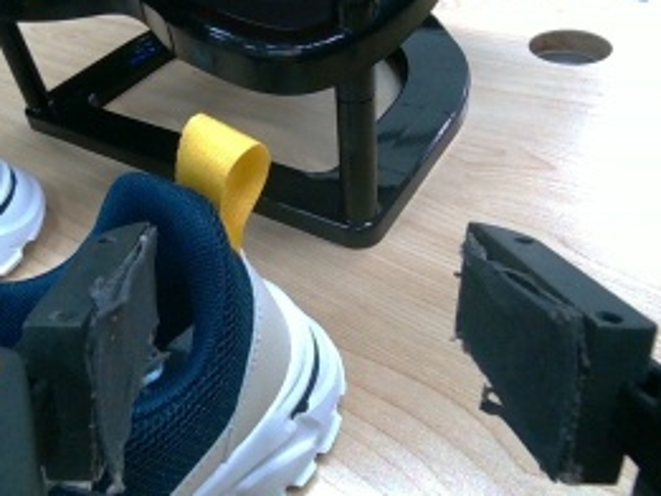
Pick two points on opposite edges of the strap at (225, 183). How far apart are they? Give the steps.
True size ~ 2.5 cm
Edges: (178, 165), (258, 196)
Apparent size = sqrt((258 - 178)**2 + (196 - 165)**2) = 86 px
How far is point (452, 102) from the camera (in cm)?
31.5
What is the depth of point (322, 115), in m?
0.35
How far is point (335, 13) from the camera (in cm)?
19.3
